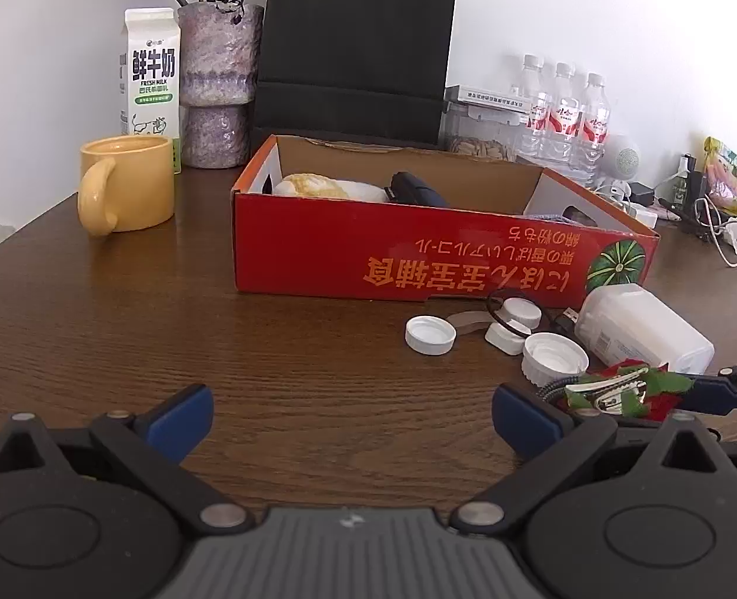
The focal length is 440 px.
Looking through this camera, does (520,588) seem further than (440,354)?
No

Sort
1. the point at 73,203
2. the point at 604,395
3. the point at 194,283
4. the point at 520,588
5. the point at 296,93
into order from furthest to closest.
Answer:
the point at 296,93
the point at 73,203
the point at 194,283
the point at 604,395
the point at 520,588

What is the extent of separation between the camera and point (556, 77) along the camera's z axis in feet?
2.005

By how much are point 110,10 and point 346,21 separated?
1.380 ft

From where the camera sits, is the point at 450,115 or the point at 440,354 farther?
the point at 450,115

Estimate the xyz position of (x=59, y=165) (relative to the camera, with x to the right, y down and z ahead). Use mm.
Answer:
(-575, -244, 642)

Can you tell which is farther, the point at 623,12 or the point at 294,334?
the point at 623,12

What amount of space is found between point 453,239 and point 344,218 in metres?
0.072

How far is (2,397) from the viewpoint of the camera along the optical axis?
0.540 ft

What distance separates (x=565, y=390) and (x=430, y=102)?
0.460 meters

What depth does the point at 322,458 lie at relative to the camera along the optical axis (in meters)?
0.178

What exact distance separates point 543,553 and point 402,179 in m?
0.358

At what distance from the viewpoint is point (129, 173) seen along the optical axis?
1.084 ft

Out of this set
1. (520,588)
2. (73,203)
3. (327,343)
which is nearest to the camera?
(520,588)

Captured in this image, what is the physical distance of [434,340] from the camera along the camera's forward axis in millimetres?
251

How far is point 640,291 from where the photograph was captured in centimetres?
26.2

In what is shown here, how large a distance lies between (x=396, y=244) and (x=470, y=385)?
3.96 inches

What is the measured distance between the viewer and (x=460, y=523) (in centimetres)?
5.9

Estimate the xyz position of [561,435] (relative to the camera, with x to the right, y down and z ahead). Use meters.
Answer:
(0.047, 0.033, 0.096)

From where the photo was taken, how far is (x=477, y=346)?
0.867ft

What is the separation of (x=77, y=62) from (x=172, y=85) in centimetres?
29.6

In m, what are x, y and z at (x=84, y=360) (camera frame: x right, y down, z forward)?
(-0.155, 0.036, 0.204)

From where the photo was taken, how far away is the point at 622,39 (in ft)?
1.943
